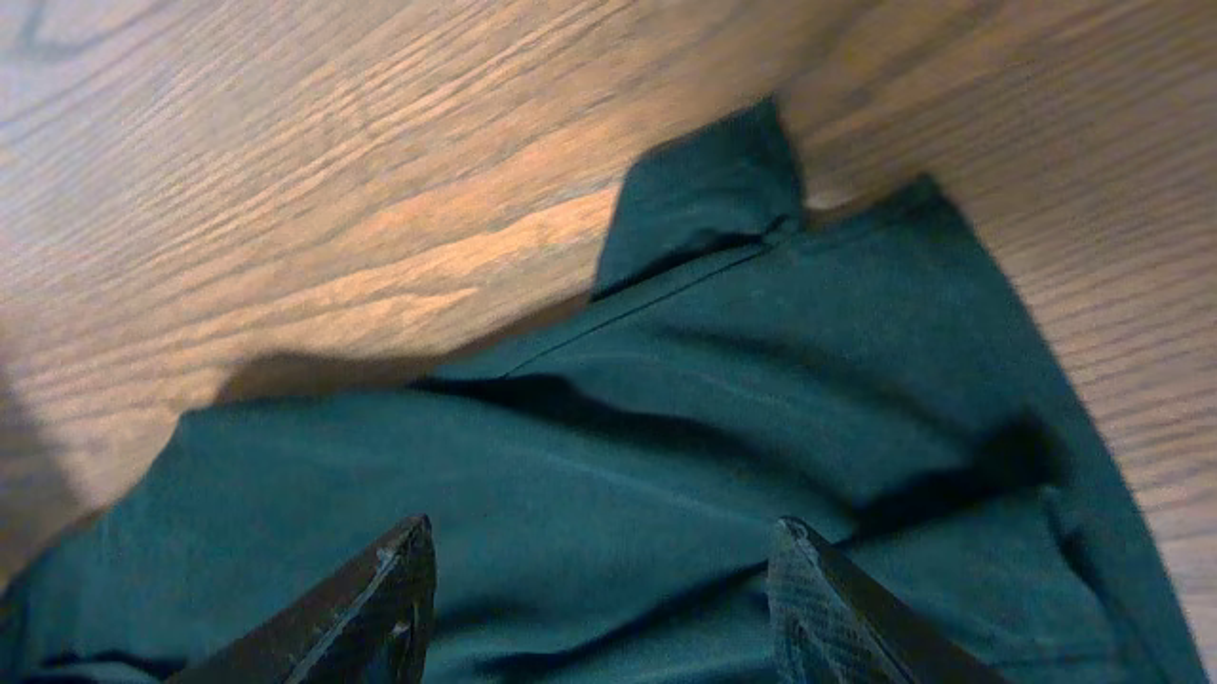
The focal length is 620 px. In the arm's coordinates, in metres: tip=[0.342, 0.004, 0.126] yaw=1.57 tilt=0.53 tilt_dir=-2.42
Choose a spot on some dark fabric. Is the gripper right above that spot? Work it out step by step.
Dark fabric: pixel (805, 373)
Where the gripper would land: (741, 425)
Error right in the image ≈ 0.021 m
Error up in the image ≈ 0.019 m
Image right, in the arm's axes = (cos(yaw), sin(yaw)) = (cos(1.57), sin(1.57)) = (0.001, 1.000)
Image up, in the arm's axes = (-sin(yaw), cos(yaw)) = (-1.000, 0.001)
Move = error right · image right + error up · image up = 0.021 · (0.001, 1.000) + 0.019 · (-1.000, 0.001) = (-0.019, 0.021) m
Goal = tip + move = (0.342, 0.004) + (-0.019, 0.021) = (0.323, 0.025) m
Distance to move = √((-0.019)² + 0.021²) = 0.028 m
Lined up (within 0.02 m)? 0.028 ≥ 0.02, so no
